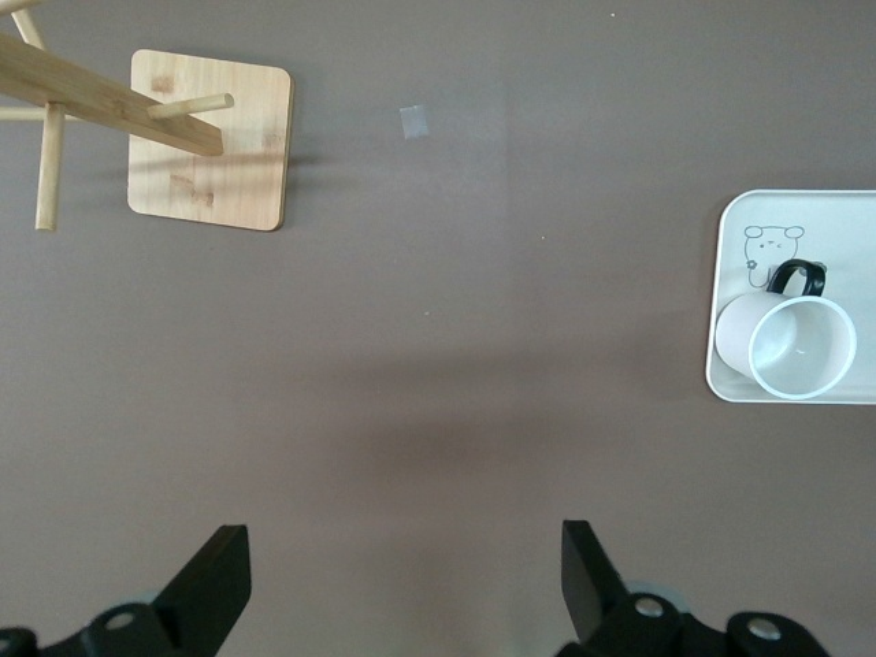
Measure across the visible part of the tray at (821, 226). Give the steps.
Real size ≈ 21.4 cm
Opposite edges: (790, 403), (793, 191)
Size in pixels = sqrt((793 - 790)^2 + (403 - 191)^2) = 212 px
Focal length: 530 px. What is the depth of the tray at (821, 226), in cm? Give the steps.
Distance = focal length * real size / size in pixels = 530 * 21.4 / 212 = 53.5 cm
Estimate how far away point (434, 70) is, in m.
0.523
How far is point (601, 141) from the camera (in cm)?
52.9
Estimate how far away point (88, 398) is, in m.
0.599
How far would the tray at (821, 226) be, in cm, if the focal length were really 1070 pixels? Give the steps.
Distance = focal length * real size / size in pixels = 1070 * 21.4 / 212 = 108.0 cm
